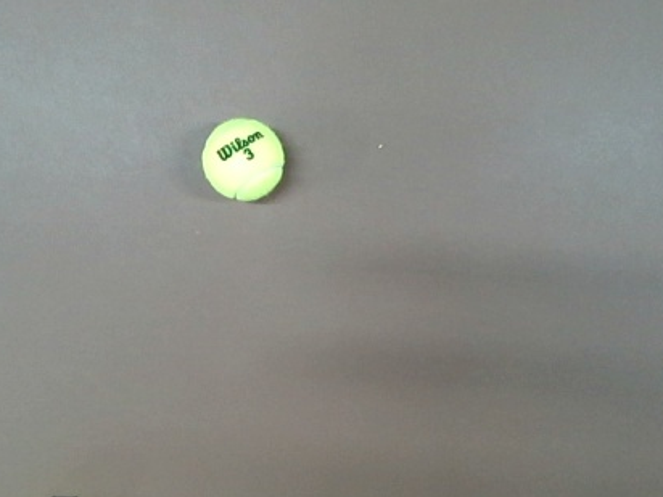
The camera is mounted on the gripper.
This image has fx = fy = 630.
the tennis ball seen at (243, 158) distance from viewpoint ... 509 mm
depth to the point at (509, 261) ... 597 mm
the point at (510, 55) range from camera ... 576 mm
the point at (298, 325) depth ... 589 mm
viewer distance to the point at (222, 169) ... 514 mm
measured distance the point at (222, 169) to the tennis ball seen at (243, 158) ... 20 mm
